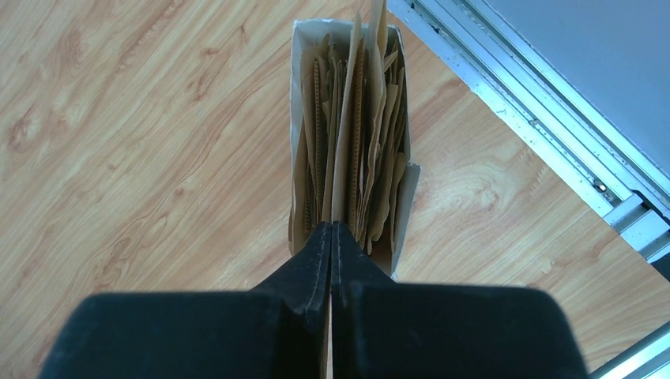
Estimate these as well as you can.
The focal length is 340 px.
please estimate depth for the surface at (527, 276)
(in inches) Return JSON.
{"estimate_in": 11.2}

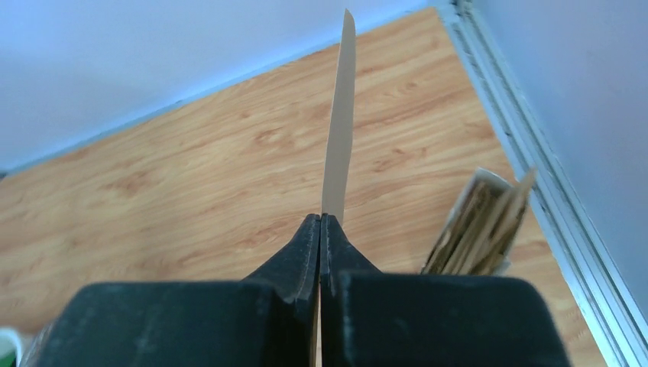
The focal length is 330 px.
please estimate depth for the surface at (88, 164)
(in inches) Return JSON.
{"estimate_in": 29.3}

